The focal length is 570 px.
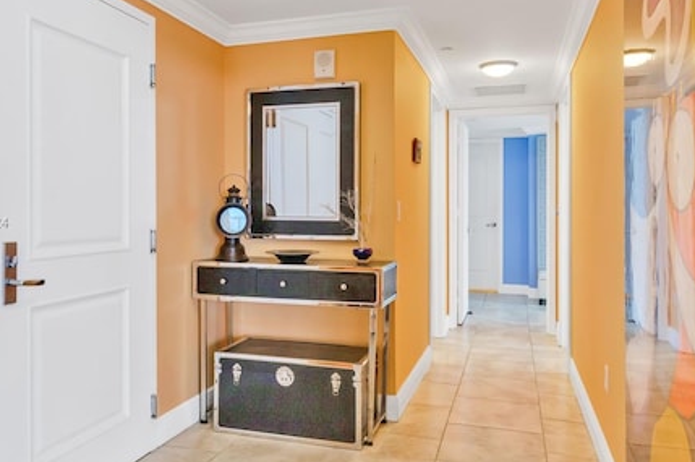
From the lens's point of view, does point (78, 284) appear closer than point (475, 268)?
Yes

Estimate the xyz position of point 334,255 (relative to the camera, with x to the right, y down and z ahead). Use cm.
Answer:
(-8, 15, 342)

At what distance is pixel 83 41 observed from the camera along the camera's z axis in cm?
231

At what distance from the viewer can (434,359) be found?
462 centimetres

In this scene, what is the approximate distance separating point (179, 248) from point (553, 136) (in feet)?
13.0

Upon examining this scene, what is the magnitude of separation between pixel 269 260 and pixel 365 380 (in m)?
0.94

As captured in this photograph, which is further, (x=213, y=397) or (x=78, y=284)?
(x=213, y=397)

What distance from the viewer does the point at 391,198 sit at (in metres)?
3.30

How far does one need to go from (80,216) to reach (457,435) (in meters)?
2.19

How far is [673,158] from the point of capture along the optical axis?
143 centimetres

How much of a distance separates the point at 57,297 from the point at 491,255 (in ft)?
23.2

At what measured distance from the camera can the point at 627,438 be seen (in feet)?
6.78

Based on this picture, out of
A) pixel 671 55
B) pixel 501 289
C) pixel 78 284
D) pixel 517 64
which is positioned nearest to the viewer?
pixel 671 55

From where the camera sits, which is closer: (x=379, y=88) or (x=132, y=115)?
(x=132, y=115)

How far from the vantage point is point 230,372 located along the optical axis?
3046mm

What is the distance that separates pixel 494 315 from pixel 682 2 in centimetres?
561

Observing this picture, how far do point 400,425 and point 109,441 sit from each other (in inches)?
60.9

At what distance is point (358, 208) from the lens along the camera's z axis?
131 inches

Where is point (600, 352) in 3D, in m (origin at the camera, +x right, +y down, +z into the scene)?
(1.20, 0.58, 2.77)

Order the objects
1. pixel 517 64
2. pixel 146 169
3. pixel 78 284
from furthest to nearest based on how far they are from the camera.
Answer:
pixel 517 64 → pixel 146 169 → pixel 78 284

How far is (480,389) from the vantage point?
3.85 metres

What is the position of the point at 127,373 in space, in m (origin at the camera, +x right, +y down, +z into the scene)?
(-1.04, 0.67, 2.61)

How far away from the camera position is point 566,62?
13.8 ft
